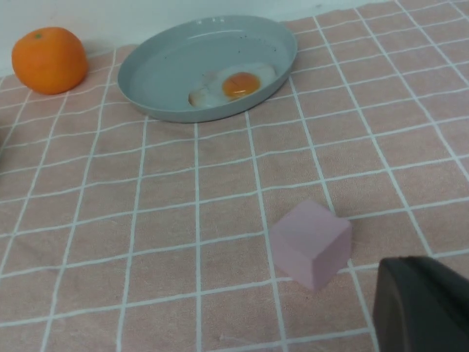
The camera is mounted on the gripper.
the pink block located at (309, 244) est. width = 0.051m
